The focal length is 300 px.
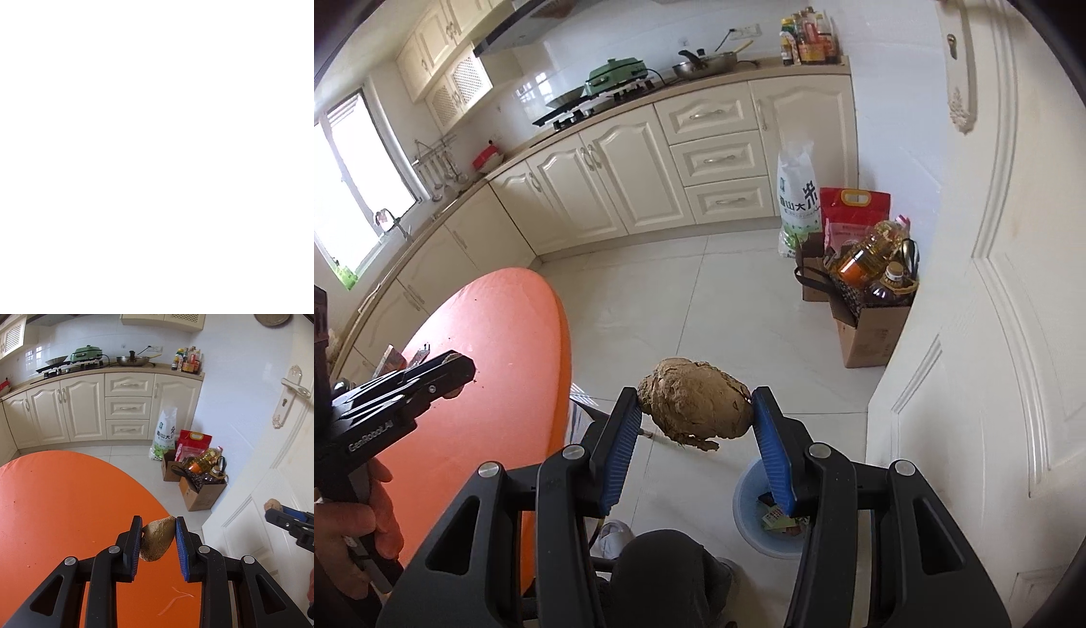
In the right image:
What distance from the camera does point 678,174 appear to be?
4.229ft

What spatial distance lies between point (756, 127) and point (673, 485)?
1347 millimetres

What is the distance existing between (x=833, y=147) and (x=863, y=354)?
858 mm

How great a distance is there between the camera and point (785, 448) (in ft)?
0.252

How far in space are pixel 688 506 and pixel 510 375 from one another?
725 mm

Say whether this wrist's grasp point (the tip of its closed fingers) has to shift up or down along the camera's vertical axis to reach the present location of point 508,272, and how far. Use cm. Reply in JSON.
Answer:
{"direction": "up", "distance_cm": 10.7}

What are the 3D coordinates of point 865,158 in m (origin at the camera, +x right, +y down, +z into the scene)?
(0.685, -0.626, 0.906)

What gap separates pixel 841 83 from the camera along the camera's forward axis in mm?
775

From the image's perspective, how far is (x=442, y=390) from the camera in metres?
0.136

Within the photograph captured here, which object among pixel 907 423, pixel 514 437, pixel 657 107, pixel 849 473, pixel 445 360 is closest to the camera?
pixel 849 473

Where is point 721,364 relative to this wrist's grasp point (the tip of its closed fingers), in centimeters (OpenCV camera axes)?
(9.8, 12.7, 90.6)

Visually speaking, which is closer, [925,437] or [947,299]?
[947,299]

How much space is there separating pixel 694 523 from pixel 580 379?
29.21 inches

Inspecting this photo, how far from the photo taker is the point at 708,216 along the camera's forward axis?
144.6 cm

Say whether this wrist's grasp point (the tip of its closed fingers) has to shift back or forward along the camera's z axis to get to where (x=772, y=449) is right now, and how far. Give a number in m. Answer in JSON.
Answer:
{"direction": "back", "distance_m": 0.045}

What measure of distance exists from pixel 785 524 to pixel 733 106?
142.0 cm

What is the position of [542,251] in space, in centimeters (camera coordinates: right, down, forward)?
(-105.5, -46.8, 187.0)

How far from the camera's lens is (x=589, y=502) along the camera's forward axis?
0.205ft

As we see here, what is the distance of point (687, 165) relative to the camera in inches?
48.98

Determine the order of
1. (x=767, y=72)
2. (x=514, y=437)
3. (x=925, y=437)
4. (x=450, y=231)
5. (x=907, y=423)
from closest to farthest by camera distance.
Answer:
(x=514, y=437) < (x=925, y=437) < (x=907, y=423) < (x=767, y=72) < (x=450, y=231)

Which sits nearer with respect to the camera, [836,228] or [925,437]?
[925,437]

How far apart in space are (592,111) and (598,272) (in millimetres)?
900

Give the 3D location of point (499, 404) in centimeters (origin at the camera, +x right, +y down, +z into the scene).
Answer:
(-17.7, 7.8, 22.2)

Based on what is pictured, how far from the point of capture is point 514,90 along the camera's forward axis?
1382mm

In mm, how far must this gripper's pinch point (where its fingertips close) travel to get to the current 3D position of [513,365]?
212

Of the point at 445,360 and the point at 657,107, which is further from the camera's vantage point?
the point at 657,107

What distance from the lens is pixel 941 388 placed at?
30.0 centimetres
